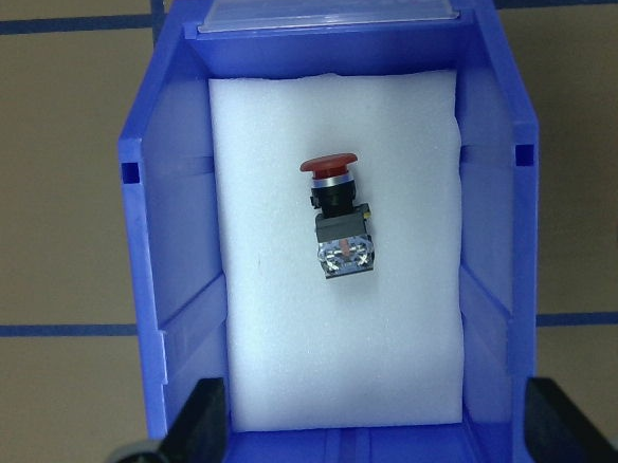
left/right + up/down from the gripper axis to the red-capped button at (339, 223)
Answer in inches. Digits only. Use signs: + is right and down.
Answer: (-0.6, -1.2)
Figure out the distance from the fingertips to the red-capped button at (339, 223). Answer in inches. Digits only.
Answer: 6.5
